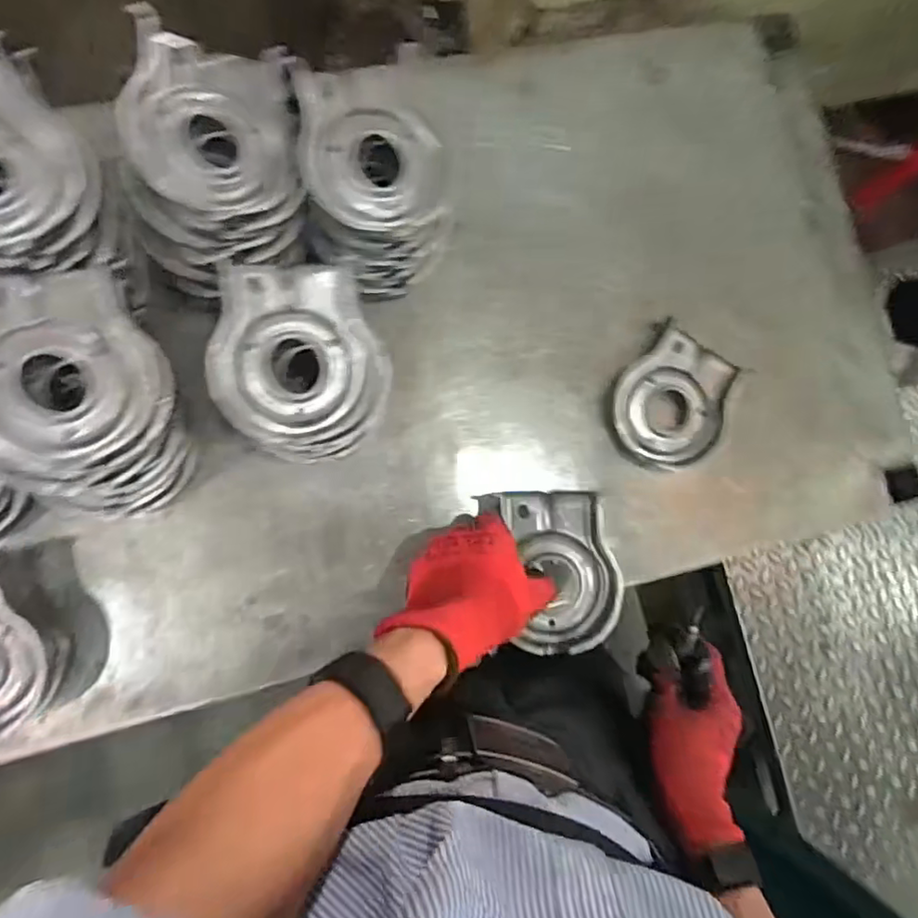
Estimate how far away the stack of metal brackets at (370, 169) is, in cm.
47.5
